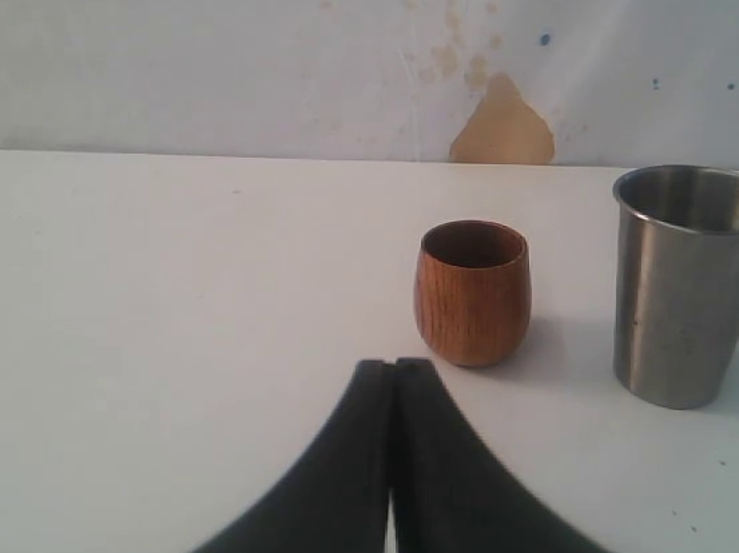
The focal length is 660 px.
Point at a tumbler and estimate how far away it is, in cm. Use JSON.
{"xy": [691, 282], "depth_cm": 34.5}
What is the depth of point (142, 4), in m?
0.673
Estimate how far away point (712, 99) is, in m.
0.639
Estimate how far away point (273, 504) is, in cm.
7.2
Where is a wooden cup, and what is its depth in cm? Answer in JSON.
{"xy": [475, 294], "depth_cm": 39.5}
